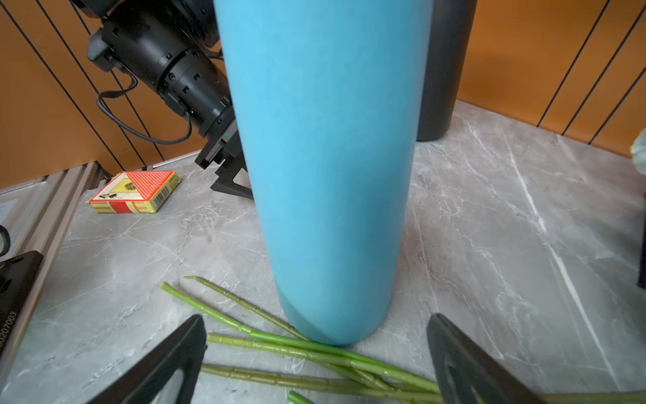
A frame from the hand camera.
Q: lateral offset of the card box at [136, 192] from the end effector's fingertips. -> Left: 25.3 cm
Relative to the gripper's current aim, how far over and up or down is the blue vase at [325, 174]? -> Right: 0.3 cm, then up: 5.6 cm
How far is the card box at [136, 192] beyond where the jaws currently end, along the gripper axis? -> 22.0 cm
